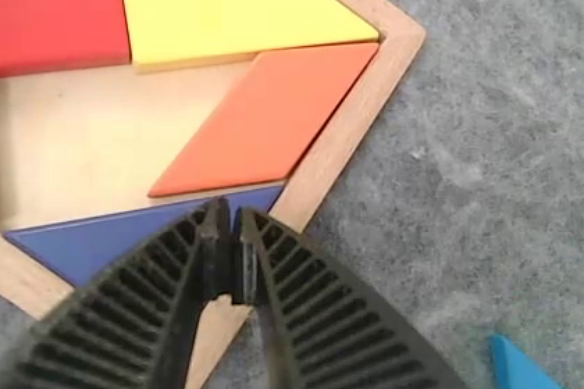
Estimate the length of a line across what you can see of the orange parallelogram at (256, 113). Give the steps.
True span ≈ 2.6 cm
Edge pixels: (228, 92), (305, 152)
Span in pixels = sqrt((305 - 228)^2 + (152 - 92)^2) = 98 px
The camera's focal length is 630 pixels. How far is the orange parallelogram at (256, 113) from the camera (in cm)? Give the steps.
Distance = focal length * true span / span in pixels = 630 * 2.6 / 98 = 16.7 cm
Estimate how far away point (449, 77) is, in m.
0.192
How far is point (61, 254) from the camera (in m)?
0.149
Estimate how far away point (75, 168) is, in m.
0.158
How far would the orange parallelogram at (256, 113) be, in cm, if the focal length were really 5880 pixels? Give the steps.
Distance = focal length * true span / span in pixels = 5880 * 2.6 / 98 = 156.0 cm
